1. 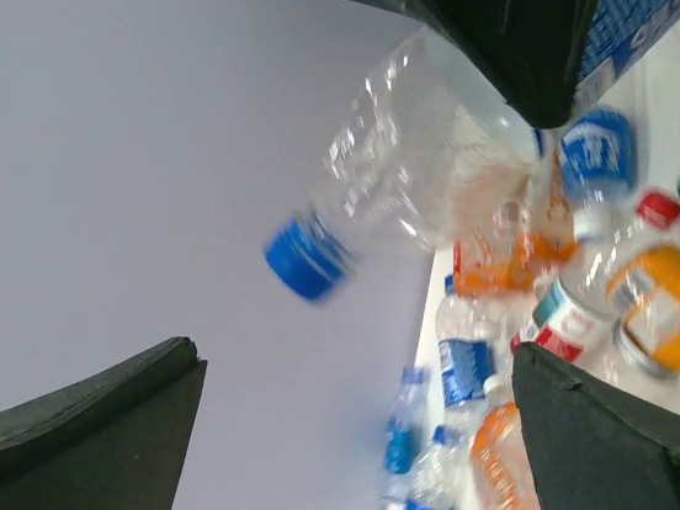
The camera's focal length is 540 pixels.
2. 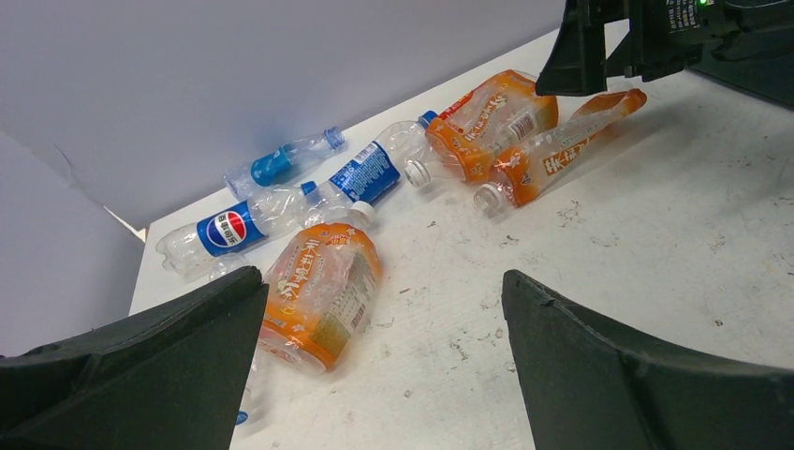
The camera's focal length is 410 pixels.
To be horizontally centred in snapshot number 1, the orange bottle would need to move left.
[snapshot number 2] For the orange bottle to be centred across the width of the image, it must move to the left.
